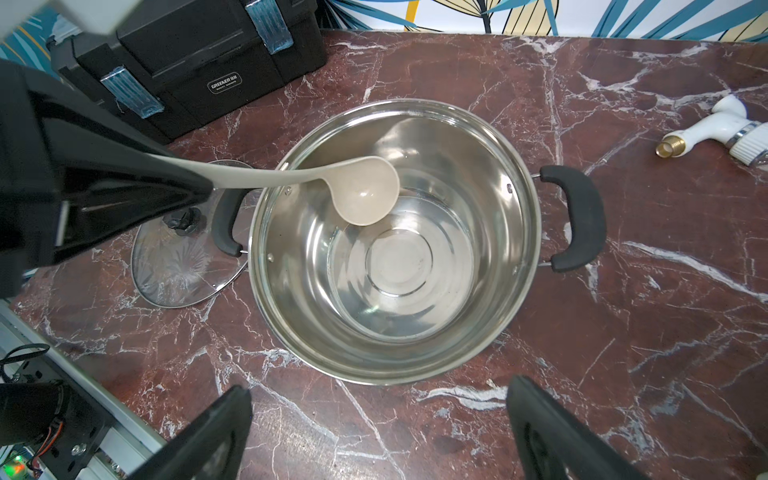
1. how far left or right do the fingers have to go to be in line with the stainless-steel pot seen at [385, 301]
Give it in millimeters.
Just about 8 mm right.
2. Fingertips: closer than 500 mm to the spoon seen at [364, 181]? Write 1 for yes and 0 for no.
1
